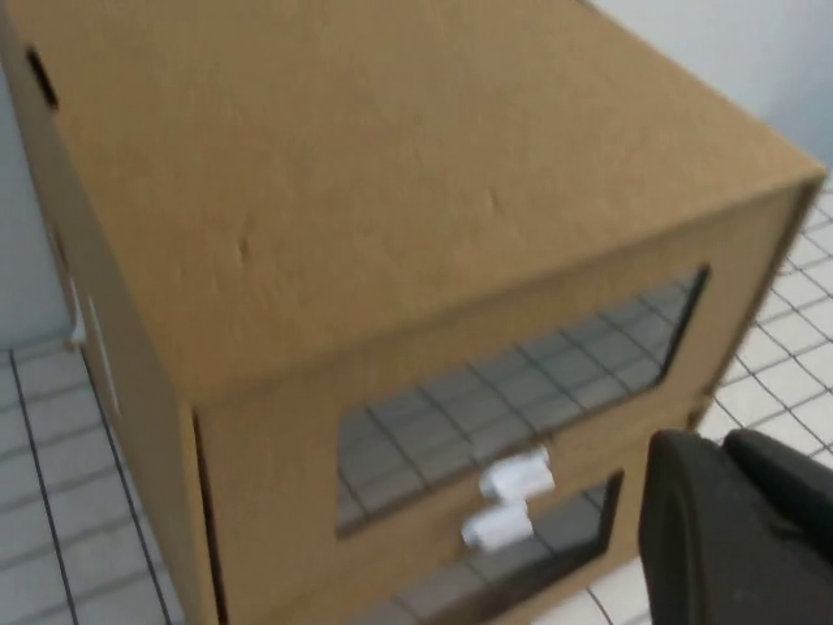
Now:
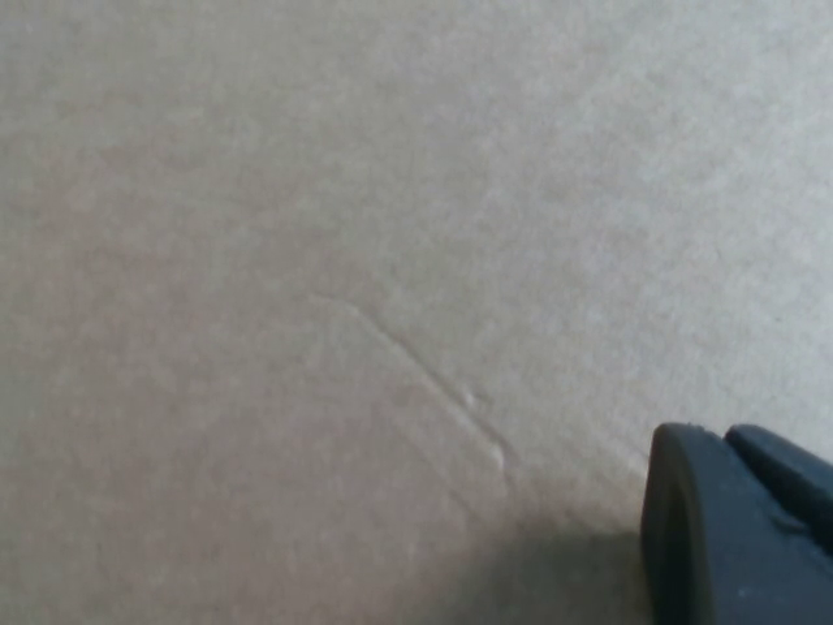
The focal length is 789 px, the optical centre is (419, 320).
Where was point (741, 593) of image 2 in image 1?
on the gripper
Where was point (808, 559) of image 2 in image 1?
on the gripper
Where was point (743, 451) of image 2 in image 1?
on the gripper
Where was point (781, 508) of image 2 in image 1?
on the gripper
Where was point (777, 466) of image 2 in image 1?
on the gripper
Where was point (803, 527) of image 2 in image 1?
on the gripper
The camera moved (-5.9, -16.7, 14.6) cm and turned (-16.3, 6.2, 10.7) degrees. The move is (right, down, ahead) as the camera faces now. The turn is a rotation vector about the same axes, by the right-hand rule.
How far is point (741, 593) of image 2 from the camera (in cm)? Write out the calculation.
Same point in image 1: it moves with the camera, so can't triangulate
Depth by eye ≈ 7.5 cm
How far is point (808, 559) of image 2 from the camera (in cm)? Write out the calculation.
Same point in image 1: it moves with the camera, so can't triangulate
Depth by eye ≈ 8.2 cm
